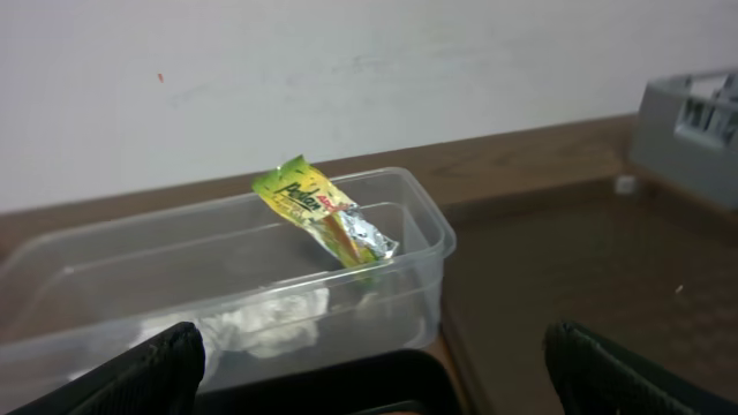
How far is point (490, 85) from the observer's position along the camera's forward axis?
590mm

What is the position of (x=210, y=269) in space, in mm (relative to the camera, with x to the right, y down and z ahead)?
(-150, 57, 347)

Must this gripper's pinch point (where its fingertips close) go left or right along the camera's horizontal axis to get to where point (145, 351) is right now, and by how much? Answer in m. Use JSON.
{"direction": "left", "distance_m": 0.044}

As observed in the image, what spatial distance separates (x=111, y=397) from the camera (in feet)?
0.21

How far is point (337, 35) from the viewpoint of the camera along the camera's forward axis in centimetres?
52.7

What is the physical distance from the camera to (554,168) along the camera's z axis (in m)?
0.51

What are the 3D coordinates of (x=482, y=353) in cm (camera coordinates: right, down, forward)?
(8.1, 10.6, 27.2)

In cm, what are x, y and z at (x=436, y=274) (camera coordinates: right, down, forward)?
(4.2, 4.3, 24.4)

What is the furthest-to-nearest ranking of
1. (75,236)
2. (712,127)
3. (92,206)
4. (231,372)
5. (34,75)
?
(92,206) → (34,75) → (712,127) → (75,236) → (231,372)

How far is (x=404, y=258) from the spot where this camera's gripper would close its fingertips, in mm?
137

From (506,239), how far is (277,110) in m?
0.38

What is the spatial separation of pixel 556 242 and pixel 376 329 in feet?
0.72

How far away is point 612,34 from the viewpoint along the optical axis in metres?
0.58

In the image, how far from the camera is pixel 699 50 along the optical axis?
606 millimetres

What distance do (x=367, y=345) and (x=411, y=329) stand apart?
0.109 ft

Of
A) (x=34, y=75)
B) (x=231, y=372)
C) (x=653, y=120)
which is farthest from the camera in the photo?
(x=34, y=75)

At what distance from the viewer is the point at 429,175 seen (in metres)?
0.53

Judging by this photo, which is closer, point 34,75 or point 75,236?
point 75,236

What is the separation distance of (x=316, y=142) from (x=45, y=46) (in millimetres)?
374

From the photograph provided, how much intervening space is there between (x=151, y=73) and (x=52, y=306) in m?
0.35

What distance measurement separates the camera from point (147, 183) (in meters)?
0.59

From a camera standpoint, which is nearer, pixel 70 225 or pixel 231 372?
pixel 231 372

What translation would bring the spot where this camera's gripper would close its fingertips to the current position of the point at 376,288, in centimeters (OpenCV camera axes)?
(0.4, 1.7, 14.0)

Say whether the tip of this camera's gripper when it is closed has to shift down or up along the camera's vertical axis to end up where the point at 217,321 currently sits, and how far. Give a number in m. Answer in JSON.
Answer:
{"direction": "down", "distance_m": 0.036}

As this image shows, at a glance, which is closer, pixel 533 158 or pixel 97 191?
pixel 533 158

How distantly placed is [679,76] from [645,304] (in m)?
0.35

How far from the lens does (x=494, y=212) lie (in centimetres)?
42.5
